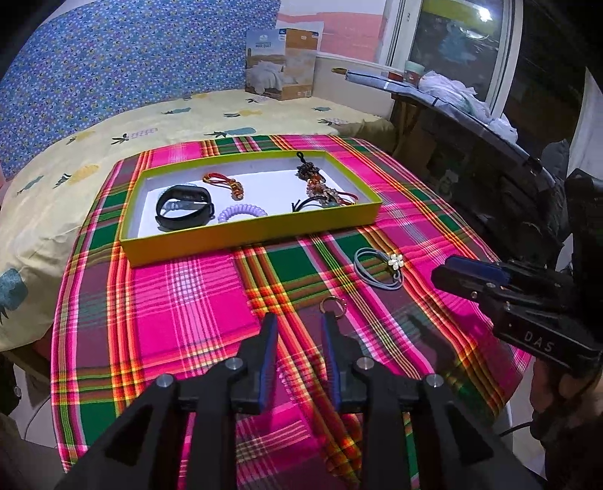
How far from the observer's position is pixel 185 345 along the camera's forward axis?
5.70 inches

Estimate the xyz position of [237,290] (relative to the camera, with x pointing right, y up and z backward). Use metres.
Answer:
(-0.050, -0.026, -0.184)

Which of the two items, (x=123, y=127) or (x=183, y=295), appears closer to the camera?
(x=183, y=295)

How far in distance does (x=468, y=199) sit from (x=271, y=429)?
2.737 ft

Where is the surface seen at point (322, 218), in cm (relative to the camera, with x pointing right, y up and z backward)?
(2.5, 4.1, -23.0)

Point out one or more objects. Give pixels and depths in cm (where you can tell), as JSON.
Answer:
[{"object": "small gold ring", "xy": [332, 304]}, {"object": "lilac coil tie", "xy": [239, 210]}, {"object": "white flower", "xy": [378, 267], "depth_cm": 22.7}, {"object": "yellow-green tray", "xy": [248, 234], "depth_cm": 20.8}, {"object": "red-gold bracelet", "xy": [225, 184]}, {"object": "black band", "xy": [184, 210]}]

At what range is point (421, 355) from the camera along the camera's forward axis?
16.2 cm

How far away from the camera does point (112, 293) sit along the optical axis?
0.509 feet

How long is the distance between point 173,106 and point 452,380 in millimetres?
1497

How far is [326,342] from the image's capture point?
0.098 m

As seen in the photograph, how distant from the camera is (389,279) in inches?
8.54

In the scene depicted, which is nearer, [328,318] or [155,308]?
[328,318]

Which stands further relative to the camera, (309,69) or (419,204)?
(309,69)

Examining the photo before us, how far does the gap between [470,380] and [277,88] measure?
158.7 centimetres

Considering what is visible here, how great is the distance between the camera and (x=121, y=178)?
0.915ft

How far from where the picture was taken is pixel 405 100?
56.1cm

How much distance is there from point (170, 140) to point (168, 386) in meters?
0.755

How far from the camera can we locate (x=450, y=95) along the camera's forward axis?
490 millimetres
